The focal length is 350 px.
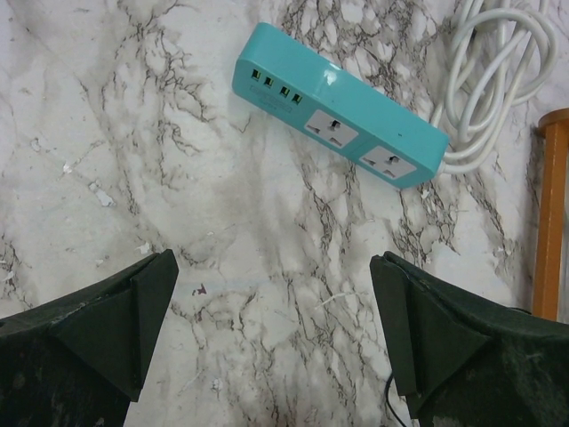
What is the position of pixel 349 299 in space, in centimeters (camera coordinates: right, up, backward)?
(4.7, -6.2, -26.0)

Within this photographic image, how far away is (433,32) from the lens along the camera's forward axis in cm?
32.6

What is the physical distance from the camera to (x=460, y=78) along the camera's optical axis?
11.85 inches

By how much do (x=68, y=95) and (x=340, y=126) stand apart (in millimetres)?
186

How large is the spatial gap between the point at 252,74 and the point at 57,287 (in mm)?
183

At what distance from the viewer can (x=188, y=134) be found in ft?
0.818

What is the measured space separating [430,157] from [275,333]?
16.3cm

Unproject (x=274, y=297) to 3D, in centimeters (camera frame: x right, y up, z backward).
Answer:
(-0.9, -5.7, -24.6)

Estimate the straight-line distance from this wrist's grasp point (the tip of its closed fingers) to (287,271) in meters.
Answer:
0.105

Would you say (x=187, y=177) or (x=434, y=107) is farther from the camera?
(x=434, y=107)

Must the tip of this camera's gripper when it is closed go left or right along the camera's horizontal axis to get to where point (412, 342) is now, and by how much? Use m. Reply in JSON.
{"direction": "right", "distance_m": 0.044}

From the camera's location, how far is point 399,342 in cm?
11.7

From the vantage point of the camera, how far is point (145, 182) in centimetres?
23.6

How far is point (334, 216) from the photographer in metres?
0.268

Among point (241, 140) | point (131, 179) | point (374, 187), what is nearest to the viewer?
point (131, 179)

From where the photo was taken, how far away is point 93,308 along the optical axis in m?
0.089

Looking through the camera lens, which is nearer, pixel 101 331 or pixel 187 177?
pixel 101 331

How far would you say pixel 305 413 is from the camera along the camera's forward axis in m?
0.238

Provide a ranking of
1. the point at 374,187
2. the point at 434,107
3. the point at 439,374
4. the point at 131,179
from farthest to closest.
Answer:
the point at 434,107
the point at 374,187
the point at 131,179
the point at 439,374

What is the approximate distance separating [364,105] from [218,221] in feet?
0.417

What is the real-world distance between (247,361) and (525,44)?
0.379 metres

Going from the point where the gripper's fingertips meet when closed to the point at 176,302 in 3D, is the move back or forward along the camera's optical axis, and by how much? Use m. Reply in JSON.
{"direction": "forward", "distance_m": 0.080}

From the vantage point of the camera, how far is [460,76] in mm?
302

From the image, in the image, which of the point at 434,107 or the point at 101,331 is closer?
the point at 101,331

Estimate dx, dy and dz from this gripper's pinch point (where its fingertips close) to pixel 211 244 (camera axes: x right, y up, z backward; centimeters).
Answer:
(-4.7, 0.0, -9.1)

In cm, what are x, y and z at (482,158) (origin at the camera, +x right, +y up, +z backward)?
(16.2, 4.7, -28.6)

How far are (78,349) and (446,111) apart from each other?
30.7 centimetres
